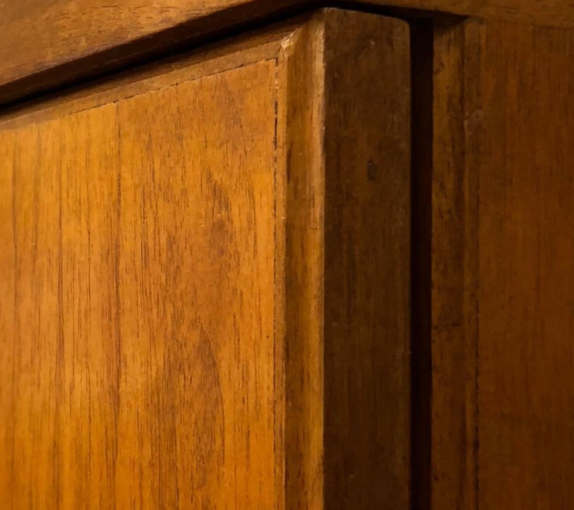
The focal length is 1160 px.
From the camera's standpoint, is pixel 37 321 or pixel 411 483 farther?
pixel 37 321

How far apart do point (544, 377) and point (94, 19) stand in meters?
0.11

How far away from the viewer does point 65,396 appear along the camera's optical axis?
0.76 feet

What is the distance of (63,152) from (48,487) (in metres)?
0.07

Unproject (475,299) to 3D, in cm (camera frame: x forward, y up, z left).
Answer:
(21, -1, -3)

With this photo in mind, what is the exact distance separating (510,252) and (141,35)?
77 millimetres

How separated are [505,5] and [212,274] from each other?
0.07m

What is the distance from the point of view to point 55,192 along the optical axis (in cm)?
24

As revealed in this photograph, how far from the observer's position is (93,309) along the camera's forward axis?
225 mm

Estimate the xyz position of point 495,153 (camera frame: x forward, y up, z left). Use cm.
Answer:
(22, 2, -4)

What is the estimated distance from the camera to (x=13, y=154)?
25 centimetres

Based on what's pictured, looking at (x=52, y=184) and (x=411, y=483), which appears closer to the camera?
(x=411, y=483)

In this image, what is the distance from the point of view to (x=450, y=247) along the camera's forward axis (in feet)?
0.68

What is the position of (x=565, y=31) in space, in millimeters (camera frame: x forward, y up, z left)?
(228, 41, -51)

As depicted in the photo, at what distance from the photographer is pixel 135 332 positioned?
0.22 meters

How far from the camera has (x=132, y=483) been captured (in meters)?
0.22

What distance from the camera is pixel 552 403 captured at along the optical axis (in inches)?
8.6

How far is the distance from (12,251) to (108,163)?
37 mm

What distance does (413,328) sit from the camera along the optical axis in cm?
20
